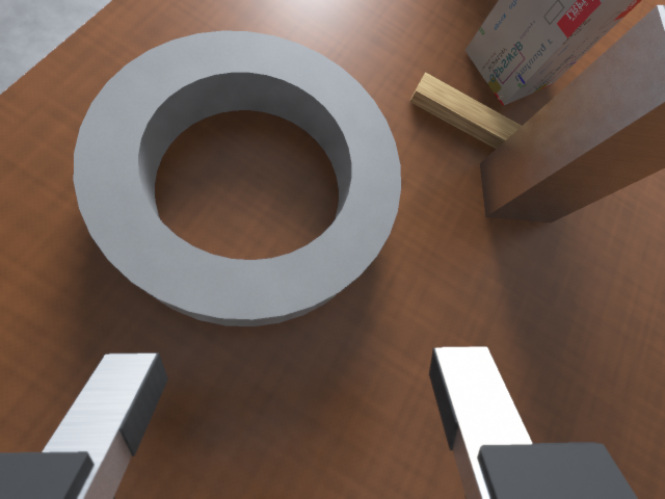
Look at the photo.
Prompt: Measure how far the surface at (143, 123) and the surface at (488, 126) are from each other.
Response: Approx. 152 mm

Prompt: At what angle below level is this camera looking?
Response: Approx. 70 degrees

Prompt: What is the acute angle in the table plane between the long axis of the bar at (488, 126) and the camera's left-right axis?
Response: Approx. 26 degrees

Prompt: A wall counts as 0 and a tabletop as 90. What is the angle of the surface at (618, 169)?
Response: Approx. 0 degrees

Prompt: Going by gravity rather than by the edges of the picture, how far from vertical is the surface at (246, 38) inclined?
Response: Approx. 90 degrees

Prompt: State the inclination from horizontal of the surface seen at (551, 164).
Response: Approx. 90 degrees

